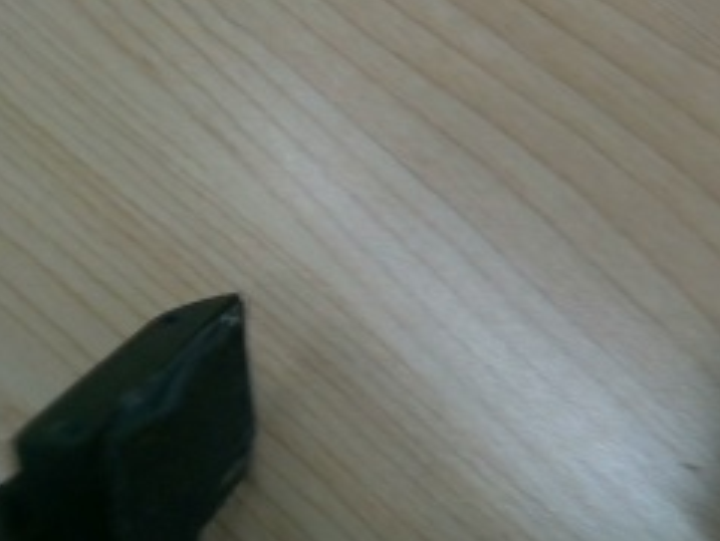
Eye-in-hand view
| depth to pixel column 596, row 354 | 10.2 cm. |
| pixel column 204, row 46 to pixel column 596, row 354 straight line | 9.7 cm. |
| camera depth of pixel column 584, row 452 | 9.6 cm. |
